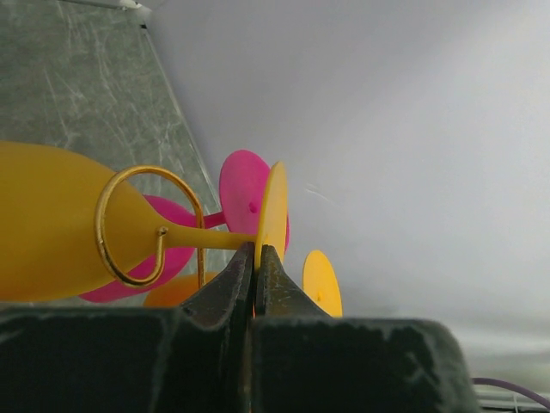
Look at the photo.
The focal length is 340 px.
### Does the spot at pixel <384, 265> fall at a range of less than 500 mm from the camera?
no

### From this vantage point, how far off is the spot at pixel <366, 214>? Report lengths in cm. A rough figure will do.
70 cm

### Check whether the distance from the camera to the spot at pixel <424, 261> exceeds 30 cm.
yes

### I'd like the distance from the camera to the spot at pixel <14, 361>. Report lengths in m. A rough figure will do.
0.03 m

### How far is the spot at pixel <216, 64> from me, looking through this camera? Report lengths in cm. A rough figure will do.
69 cm

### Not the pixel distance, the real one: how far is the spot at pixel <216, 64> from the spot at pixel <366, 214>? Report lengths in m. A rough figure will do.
0.44 m

